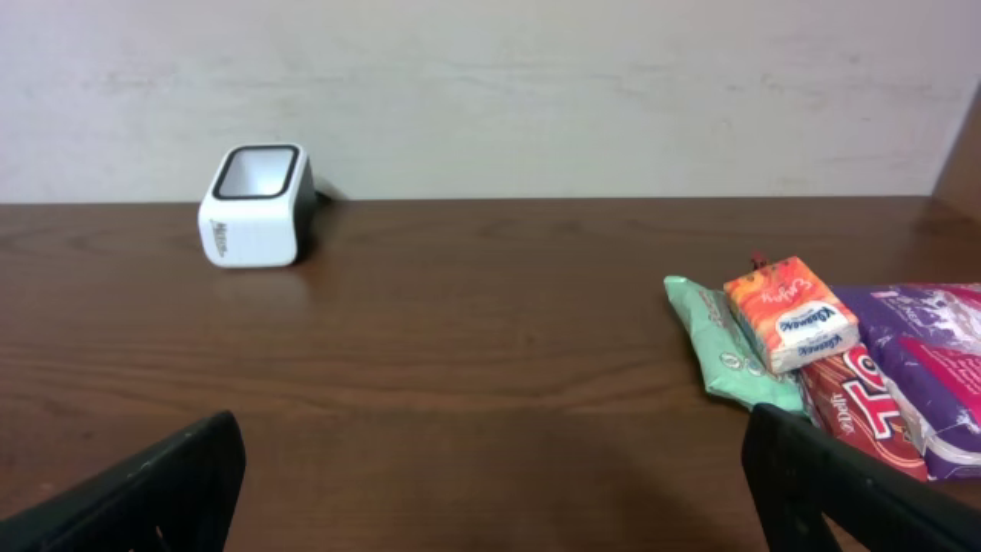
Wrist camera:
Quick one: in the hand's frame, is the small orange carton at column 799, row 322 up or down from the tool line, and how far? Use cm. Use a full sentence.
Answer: The TCP, moving up or down in gripper coordinates to center on the small orange carton at column 799, row 322, needs to go 8.4 cm down.
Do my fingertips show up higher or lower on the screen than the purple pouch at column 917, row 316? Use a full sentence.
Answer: The fingertips are lower in the photo.
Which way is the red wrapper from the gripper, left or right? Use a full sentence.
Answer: Relative to the gripper, the red wrapper is on the right.
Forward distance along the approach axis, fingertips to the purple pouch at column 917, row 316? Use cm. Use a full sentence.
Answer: Depth-wise, along the approach, the purple pouch lies in front of the fingers by 20.5 cm.
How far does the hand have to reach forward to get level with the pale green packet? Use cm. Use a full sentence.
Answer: Along the tool axis, the pale green packet sits beyond the tool tip by 18.6 cm.
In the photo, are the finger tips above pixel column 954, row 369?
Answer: No.
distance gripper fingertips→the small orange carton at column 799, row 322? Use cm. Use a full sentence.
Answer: The gap from the gripper tips to the small orange carton is around 28.7 cm.
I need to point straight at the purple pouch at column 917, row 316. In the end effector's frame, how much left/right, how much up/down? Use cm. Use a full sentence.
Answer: The alignment correction needed for the purple pouch at column 917, row 316 in the tool frame is 27.4 cm right and 8.4 cm down.
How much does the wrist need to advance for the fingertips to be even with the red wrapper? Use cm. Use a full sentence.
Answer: The axial distance from the jaws to the red wrapper is 15.3 cm.
